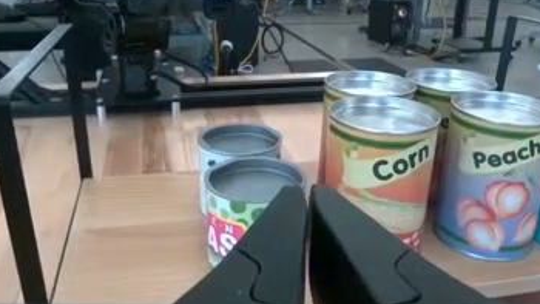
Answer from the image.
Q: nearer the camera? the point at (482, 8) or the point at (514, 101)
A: The point at (514, 101)
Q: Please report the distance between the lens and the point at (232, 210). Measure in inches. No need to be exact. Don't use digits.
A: Twelve inches
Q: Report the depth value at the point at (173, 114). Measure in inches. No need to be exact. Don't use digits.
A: Twenty-nine inches
